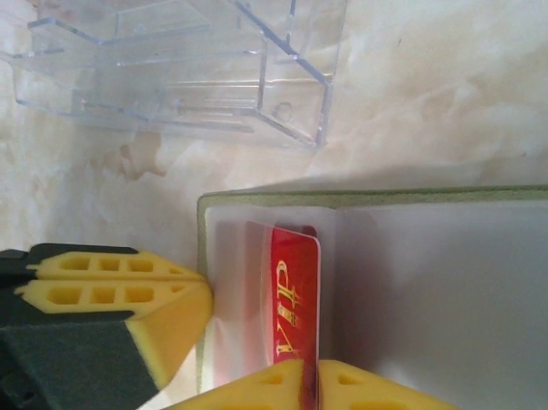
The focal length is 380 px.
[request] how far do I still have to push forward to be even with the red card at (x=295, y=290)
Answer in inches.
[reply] approximately 0.6 in
